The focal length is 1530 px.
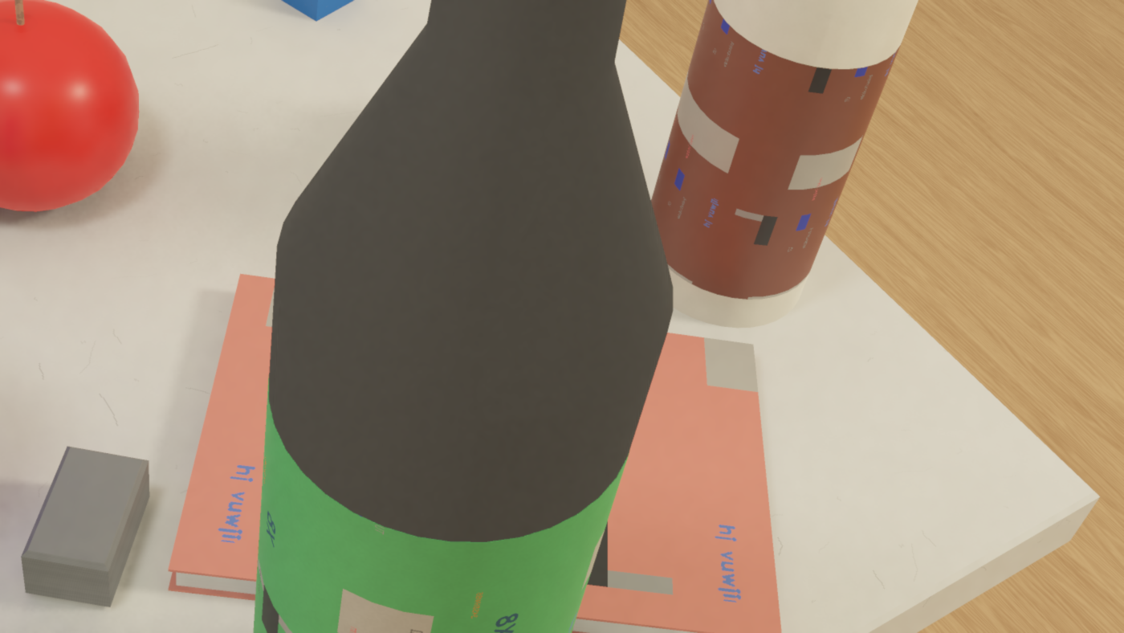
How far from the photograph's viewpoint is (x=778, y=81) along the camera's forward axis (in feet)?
1.60

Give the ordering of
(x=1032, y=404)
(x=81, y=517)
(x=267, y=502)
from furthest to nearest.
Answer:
1. (x=1032, y=404)
2. (x=81, y=517)
3. (x=267, y=502)

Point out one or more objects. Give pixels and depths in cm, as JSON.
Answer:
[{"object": "block", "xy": [86, 527], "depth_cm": 43.1}]

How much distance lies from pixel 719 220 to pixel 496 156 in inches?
11.47

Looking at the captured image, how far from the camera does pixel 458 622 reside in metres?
0.31

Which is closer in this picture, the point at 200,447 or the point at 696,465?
the point at 200,447

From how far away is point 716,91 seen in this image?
50.5cm

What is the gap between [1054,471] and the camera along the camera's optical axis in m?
0.54

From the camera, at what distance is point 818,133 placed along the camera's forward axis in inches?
19.73

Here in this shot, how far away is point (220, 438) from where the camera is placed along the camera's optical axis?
47.4 cm

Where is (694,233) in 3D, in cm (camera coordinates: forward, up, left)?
(54.1, 2.9, -4.7)

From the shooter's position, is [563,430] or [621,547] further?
[621,547]

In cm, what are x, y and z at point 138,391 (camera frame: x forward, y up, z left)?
(49.4, -2.4, 13.7)

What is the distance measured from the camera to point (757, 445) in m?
0.51

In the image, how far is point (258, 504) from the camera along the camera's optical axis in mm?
458

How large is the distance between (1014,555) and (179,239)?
0.31 m

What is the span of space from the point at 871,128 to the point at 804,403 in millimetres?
1468

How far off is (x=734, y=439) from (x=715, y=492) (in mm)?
25
